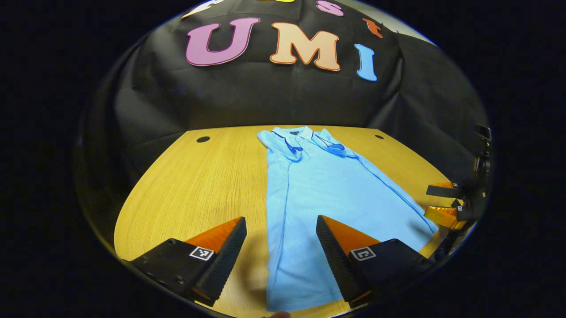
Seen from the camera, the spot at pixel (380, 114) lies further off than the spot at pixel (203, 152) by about 29.2 cm.
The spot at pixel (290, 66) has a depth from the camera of 46.7 cm.
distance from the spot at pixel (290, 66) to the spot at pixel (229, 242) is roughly 66.0 cm
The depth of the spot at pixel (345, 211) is 22.5 cm.
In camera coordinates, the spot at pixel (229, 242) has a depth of 8.7 cm.
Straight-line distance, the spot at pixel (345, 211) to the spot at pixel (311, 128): 47.9 cm.
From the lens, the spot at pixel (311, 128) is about 61.7 cm away.
